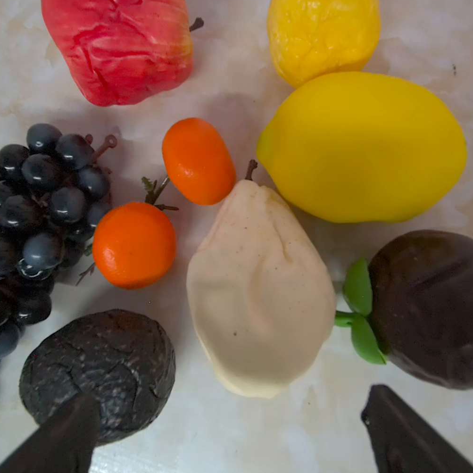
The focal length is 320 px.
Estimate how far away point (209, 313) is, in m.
0.13
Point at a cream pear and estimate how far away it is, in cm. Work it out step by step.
Location: (257, 287)
Endpoints: (191, 318), (321, 259)
Apparent size = sqrt((321 - 191)^2 + (318 - 259)^2) = 143 px
Real size: about 5.8 cm
Depth = focal length * real size / apparent size = 320 * 5.8 / 143 = 13.0 cm
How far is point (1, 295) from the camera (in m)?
0.15
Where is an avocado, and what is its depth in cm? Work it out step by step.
Location: (105, 371)
Endpoints: (34, 349), (169, 396)
Apparent size = sqrt((169 - 34)^2 + (396 - 349)^2) = 143 px
Real size: about 6.3 cm
Depth = focal length * real size / apparent size = 320 * 6.3 / 143 = 14.1 cm
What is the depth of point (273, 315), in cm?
11.8
